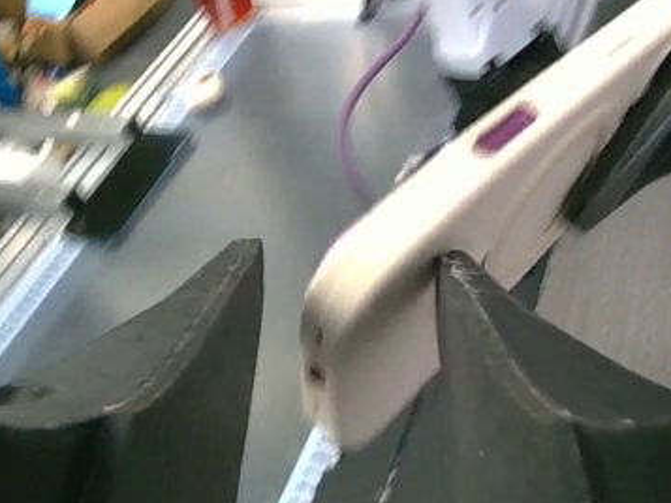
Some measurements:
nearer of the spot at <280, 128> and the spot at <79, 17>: the spot at <280, 128>
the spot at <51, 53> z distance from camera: 2.893 m
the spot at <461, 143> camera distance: 0.147 m
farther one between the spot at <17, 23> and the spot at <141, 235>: the spot at <17, 23>
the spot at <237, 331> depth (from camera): 0.113 m
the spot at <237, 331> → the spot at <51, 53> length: 3.101 m
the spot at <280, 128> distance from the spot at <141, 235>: 0.183 m
